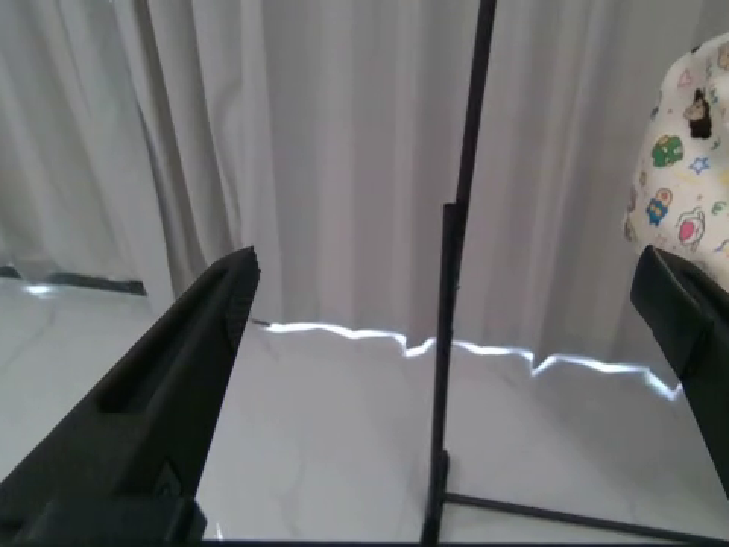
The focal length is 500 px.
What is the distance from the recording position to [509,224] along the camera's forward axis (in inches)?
55.90

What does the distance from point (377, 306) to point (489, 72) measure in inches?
31.76

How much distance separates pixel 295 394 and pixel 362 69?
924 millimetres

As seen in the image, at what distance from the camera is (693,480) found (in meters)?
1.155

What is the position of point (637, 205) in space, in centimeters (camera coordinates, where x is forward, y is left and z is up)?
(79.0, -46.0, 11.4)

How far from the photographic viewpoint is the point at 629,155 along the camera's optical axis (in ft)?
4.053

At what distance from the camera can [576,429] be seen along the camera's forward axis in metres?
1.311

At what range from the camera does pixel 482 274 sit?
1517mm

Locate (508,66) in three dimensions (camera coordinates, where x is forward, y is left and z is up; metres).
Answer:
(1.207, -0.362, 0.520)

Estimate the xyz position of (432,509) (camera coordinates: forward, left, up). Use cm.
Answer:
(102.4, -14.5, -49.9)

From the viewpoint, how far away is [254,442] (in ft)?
4.304

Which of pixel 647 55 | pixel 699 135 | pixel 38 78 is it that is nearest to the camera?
pixel 699 135

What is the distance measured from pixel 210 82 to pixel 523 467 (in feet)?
4.409

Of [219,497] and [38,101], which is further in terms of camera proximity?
[38,101]

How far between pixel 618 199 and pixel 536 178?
23.0cm

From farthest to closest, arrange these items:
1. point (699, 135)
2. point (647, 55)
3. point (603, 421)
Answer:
point (603, 421), point (647, 55), point (699, 135)

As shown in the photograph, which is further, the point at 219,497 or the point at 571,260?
the point at 571,260

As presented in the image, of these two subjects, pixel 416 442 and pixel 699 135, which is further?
pixel 416 442

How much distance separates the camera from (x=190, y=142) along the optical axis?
60.49 inches

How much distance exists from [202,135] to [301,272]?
0.516 m

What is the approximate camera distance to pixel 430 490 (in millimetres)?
1005

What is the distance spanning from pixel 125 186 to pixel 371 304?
85.8 centimetres

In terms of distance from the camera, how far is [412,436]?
4.290 ft
